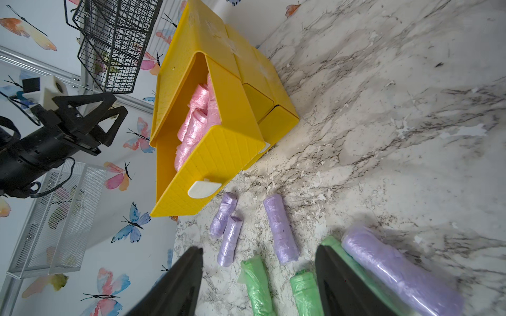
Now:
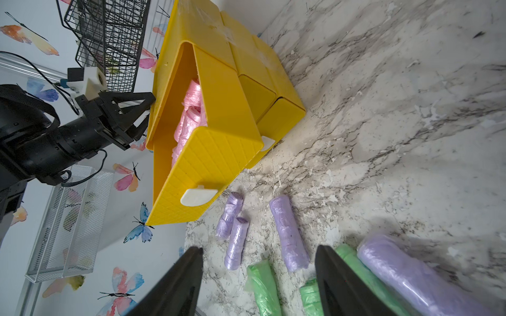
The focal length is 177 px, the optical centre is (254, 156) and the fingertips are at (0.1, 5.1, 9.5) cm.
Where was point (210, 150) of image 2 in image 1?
[220, 146]
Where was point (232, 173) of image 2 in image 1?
[235, 169]
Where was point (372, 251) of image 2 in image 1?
[354, 240]
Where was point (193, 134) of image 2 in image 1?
[208, 131]
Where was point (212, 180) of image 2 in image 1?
[217, 174]
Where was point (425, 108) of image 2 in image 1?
[399, 121]
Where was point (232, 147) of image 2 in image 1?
[239, 144]
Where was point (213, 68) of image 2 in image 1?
[222, 76]
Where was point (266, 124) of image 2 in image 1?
[264, 129]
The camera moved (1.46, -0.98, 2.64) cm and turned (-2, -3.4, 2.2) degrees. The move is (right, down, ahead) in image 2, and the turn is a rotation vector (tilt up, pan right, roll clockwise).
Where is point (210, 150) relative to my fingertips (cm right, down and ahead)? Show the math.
In image 1: (220, 146)
Lens distortion: small
Without the rotation = (220, 146) rotated by (2, 3.4, -2.2) degrees = (230, 141)
Parallax in x = 230 - 210 = 20 px
Pixels from centre = 230 - 254 = -24 px
Depth = (focal length * move right - pixels from centre * move ahead) / parallax = (177 * 1.46 - (-24) * 2.64) / 20 = (258.42 - (-63.36)) / 20 = 321.78 / 20 = 16.1 cm
Right of the camera = (x - centre x) * depth / focal length = (210 - 254) * 16.1 / 177 = -4.0 cm
Down from the camera = (y - centre y) * depth / focal length = (150 - 156) * 16.1 / 177 = -0.5 cm
Offset = (right, down, depth) - fingertips = (-4.0, -0.5, 16.1) - (0.1, 5.1, 9.5) = (-4.1, -5.6, 6.6) cm
Between the fingers? no
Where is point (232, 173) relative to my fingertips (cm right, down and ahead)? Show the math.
In image 1: (235, 169)
Lens distortion: small
Without the rotation = (235, 169) rotated by (2, 3.4, -2.2) degrees = (246, 163)
Parallax in x = 246 - 232 = 14 px
Pixels from centre = 246 - 254 = -8 px
Depth = (focal length * move right - pixels from centre * move ahead) / parallax = (177 * 1.46 - (-8) * 2.64) / 14 = (258.42 - (-21.12)) / 14 = 279.54 / 14 = 20.0 cm
Right of the camera: about -2.5 cm
Down from the camera: about 1.7 cm
Offset = (right, down, depth) - fingertips = (-2.5, 1.7, 20.0) - (0.1, 5.1, 9.5) = (-2.6, -3.4, 10.5) cm
Between the fingers? no
